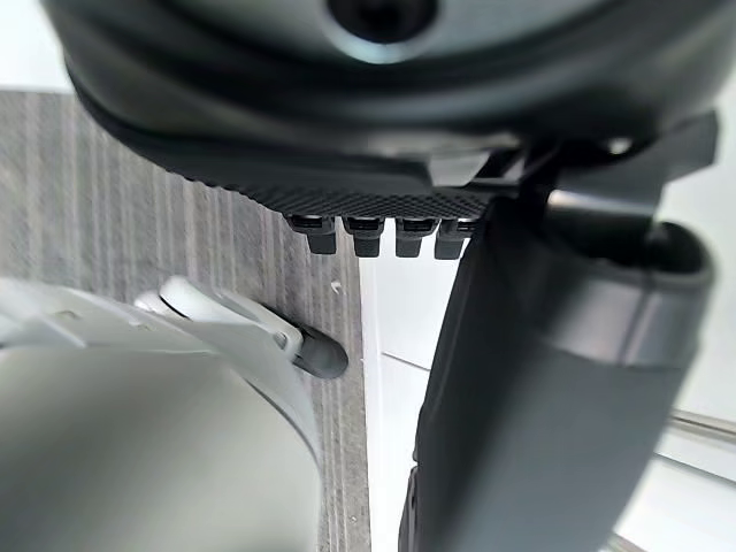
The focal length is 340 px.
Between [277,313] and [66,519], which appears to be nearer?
[66,519]

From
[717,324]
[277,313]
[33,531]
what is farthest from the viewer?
[277,313]

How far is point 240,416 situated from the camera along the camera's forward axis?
9.0cm

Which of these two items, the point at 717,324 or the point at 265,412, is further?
the point at 717,324

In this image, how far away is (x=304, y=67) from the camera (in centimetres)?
4.4

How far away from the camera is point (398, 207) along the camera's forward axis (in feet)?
0.258

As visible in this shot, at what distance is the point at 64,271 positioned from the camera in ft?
1.659

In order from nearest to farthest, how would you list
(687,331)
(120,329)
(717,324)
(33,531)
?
(687,331)
(33,531)
(120,329)
(717,324)

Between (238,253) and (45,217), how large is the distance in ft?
0.877

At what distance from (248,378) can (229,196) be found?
53.5cm

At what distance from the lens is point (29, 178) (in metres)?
0.495

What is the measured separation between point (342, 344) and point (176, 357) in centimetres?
51.4

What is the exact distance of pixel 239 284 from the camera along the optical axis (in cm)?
57.5

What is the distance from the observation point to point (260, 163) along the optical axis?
60mm

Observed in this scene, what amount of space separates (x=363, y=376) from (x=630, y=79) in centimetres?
62.7

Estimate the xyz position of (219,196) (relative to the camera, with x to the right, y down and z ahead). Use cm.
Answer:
(-27.1, -16.0, 56.8)

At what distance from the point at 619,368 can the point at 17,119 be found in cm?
77.4

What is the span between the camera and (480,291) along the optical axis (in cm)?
5.7

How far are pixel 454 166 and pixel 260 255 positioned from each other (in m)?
0.574

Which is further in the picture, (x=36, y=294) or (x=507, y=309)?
(x=36, y=294)

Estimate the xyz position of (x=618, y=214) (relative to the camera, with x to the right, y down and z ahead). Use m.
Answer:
(0.033, -0.011, 0.049)

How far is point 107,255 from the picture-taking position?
52.1 cm

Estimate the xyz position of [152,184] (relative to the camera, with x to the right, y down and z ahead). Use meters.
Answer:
(-0.362, -0.171, 0.541)
